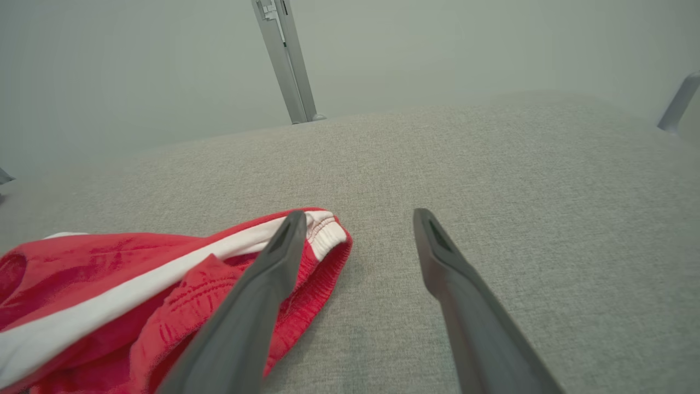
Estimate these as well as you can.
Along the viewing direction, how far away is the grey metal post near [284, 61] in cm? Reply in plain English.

That's 61.5 centimeters.

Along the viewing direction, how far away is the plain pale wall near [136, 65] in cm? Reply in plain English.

That's 61.4 centimeters.

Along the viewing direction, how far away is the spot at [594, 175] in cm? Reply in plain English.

That's 22.3 centimeters.

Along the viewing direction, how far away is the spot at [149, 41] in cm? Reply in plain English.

That's 58.1 centimeters.

